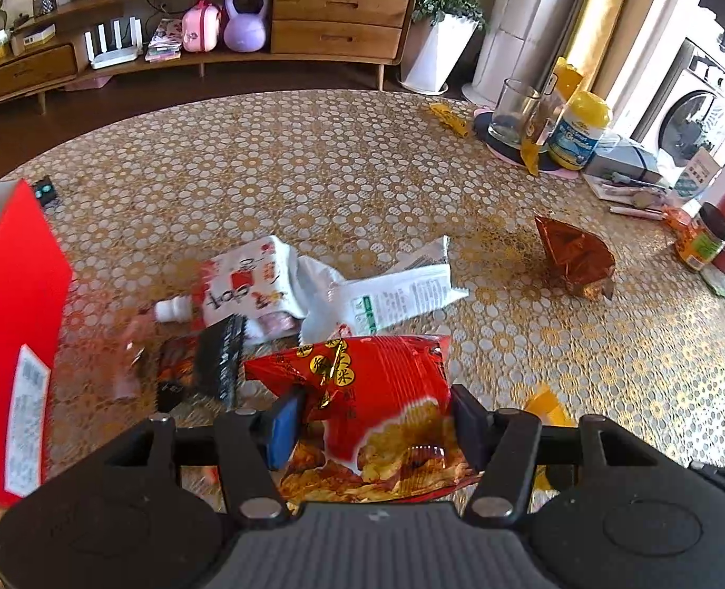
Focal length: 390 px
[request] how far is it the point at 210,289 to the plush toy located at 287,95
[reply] Not in the image
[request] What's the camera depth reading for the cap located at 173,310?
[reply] 0.255 meters
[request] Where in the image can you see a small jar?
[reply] 703,242
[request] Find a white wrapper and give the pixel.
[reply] 403,295
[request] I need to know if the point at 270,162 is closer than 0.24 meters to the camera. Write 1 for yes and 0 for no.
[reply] 0
